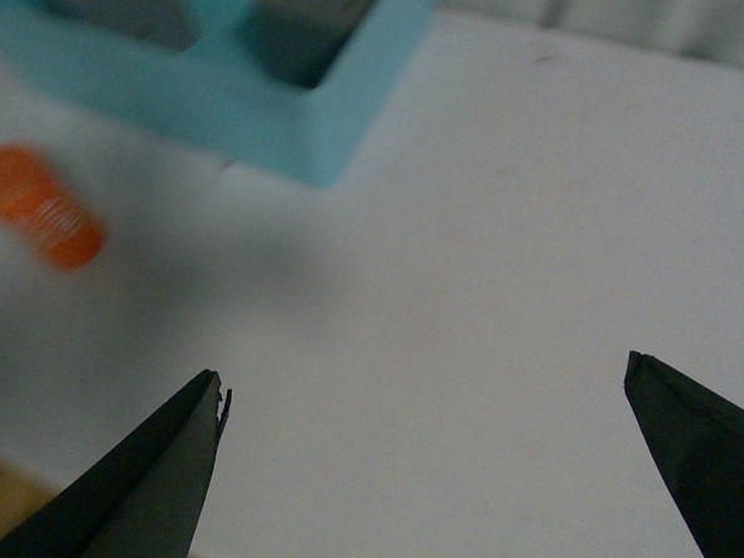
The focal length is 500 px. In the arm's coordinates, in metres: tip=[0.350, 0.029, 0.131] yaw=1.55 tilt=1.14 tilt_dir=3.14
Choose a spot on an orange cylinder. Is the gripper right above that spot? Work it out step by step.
Orange cylinder: at (10, 179)
Going straight down, the gripper lands at: (383, 526)
Offset right in the image ≈ -0.223 m
Offset up in the image ≈ 0.170 m
Image right, in the arm's axes = (cos(yaw), sin(yaw)) = (cos(1.55), sin(1.55)) = (0.021, 1.000)
Image up, in the arm's axes = (-sin(yaw), cos(yaw)) = (-1.000, 0.021)
Move = offset right × image right + offset up × image up = -0.223 × (0.021, 1.000) + 0.170 × (-1.000, 0.021) = (-0.175, -0.219) m
Target = tip + move = (0.350, 0.029) + (-0.175, -0.219) = (0.175, -0.190) m
Distance to move = √((-0.175)² + (-0.219)²) = 0.280 m
Lined up (within 0.02 m)? 0.280 ≥ 0.02, so no
